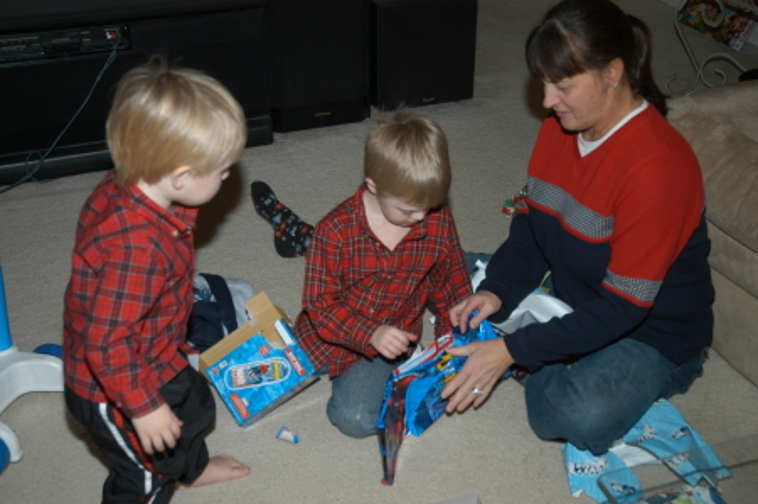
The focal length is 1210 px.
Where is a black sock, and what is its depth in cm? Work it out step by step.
Pixel: (282, 221)
Opposite edges: (253, 182), (304, 253)
Size in pixels = sqrt((304 - 253)^2 + (253 - 182)^2) = 87 px
Physical size: about 19.5 cm
Depth = focal length * physical size / size in pixels = 1210 * 19.5 / 87 = 271.2 cm
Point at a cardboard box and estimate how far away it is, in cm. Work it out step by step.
Pixel: (258, 363)
Opposite edges: (238, 423), (278, 307)
Size in pixels = sqrt((278 - 238)^2 + (423 - 307)^2) = 123 px
Physical size: about 23.4 cm
Depth = focal length * physical size / size in pixels = 1210 * 23.4 / 123 = 230.2 cm
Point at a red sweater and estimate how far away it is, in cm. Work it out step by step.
Pixel: (612, 245)
Opposite edges: (585, 353), (649, 107)
Size in pixels = sqrt((649 - 585)^2 + (353 - 107)^2) = 254 px
Physical size: about 45.0 cm
Depth = focal length * physical size / size in pixels = 1210 * 45.0 / 254 = 214.4 cm
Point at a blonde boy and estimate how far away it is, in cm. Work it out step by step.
Pixel: (383, 270)
Opposite edges: (339, 428), (423, 118)
Size in pixels = sqrt((423 - 339)^2 + (428 - 118)^2) = 321 px
Physical size: about 57.7 cm
Depth = focal length * physical size / size in pixels = 1210 * 57.7 / 321 = 217.5 cm
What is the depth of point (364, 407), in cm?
226.0
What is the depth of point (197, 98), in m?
1.803
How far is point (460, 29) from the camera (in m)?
3.304
